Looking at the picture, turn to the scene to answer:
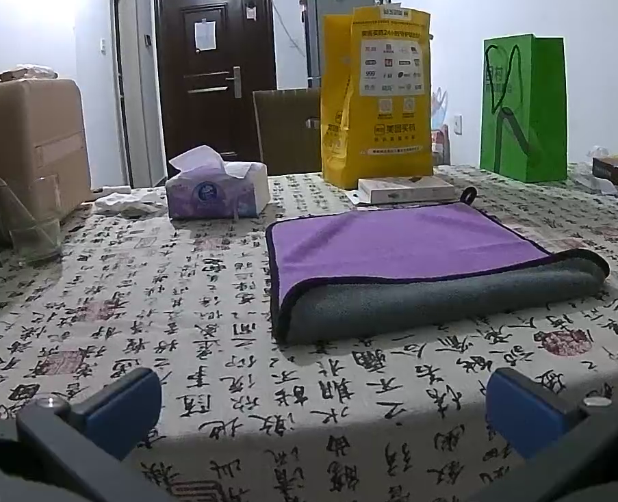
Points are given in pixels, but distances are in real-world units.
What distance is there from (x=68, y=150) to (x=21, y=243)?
253 mm

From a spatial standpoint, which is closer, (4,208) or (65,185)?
(4,208)

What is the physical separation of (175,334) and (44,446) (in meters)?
0.327

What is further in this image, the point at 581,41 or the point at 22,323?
the point at 581,41

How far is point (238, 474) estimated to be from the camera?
0.903ft

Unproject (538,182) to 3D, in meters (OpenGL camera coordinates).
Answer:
(0.413, 0.124, -0.851)

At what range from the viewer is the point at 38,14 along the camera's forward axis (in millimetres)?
2562

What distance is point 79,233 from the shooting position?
2.304ft

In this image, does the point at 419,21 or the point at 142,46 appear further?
the point at 142,46

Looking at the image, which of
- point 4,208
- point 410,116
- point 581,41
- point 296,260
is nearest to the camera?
point 296,260

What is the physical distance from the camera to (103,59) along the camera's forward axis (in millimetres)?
3218

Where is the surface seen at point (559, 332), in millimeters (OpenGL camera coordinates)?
(189, -62, -351)

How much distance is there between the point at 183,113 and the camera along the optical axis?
192.14 inches

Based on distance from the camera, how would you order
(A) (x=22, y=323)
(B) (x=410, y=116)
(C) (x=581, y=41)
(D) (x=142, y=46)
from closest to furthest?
(A) (x=22, y=323)
(B) (x=410, y=116)
(C) (x=581, y=41)
(D) (x=142, y=46)

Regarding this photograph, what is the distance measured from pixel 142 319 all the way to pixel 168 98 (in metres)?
4.851

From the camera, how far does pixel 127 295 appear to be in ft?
1.551

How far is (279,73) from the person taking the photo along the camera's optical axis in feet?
15.870

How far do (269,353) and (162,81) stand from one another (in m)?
4.972

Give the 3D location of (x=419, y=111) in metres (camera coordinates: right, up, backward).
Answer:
(0.187, 0.238, -0.839)

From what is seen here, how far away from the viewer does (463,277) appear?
0.412 metres

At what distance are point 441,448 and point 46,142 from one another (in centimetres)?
66.7

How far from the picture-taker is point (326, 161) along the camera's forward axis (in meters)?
0.917

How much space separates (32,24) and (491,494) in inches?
132.02
